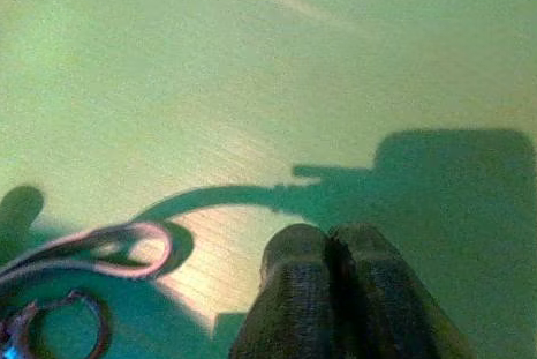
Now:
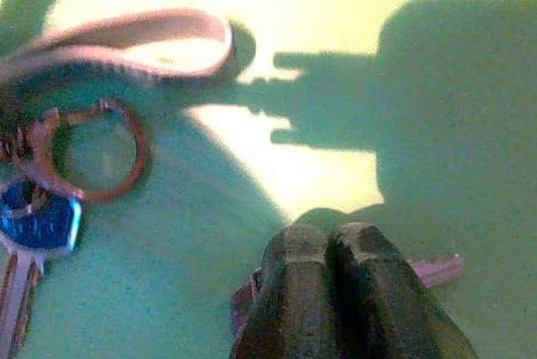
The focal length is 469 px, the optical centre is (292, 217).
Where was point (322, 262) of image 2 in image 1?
on the gripper
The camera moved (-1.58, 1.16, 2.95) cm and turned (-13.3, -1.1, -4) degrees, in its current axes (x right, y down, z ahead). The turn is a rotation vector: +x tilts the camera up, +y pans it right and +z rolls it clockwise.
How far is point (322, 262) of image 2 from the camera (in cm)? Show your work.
Same point in image 1: it moves with the camera, so can't triangulate
Depth ≈ 8.5 cm
